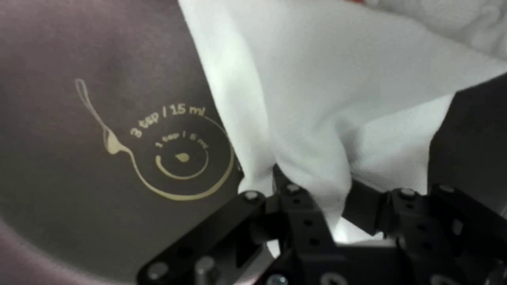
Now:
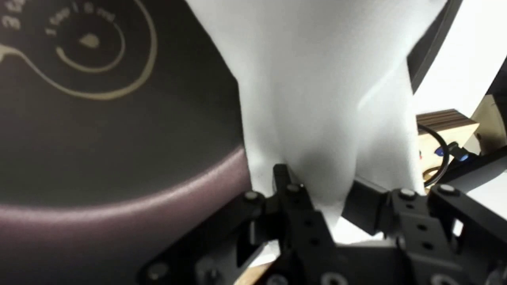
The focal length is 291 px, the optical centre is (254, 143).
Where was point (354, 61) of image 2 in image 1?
hidden
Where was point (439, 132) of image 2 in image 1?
out of view
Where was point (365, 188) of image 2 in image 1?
on the gripper
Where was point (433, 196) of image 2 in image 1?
on the gripper
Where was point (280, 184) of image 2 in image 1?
on the gripper
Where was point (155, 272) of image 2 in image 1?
on the gripper
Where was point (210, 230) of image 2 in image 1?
on the gripper
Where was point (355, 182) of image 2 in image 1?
on the gripper
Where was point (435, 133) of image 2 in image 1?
out of view
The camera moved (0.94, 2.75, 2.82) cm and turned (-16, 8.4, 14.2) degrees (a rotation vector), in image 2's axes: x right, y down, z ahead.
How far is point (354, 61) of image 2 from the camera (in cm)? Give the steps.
Same point in image 1: hidden, so can't triangulate
Depth ~ 12.2 cm
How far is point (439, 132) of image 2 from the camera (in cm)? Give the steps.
Same point in image 1: out of view, so can't triangulate
Depth ~ 24.9 cm
